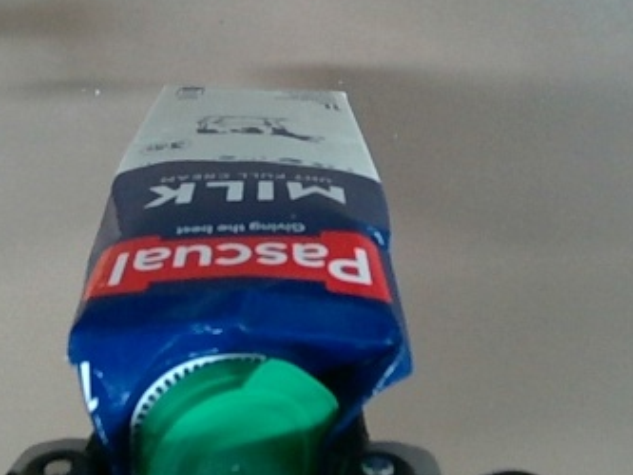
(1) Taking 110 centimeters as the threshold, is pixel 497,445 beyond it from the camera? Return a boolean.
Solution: False
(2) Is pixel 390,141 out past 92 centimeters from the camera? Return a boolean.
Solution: False
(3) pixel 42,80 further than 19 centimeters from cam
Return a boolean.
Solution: True
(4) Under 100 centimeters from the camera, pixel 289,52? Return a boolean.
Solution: True
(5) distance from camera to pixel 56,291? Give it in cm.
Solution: 45.4 centimeters.
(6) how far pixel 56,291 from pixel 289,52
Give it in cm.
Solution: 20.6 centimeters.
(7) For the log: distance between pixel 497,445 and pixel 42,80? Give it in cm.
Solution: 37.1 centimeters.
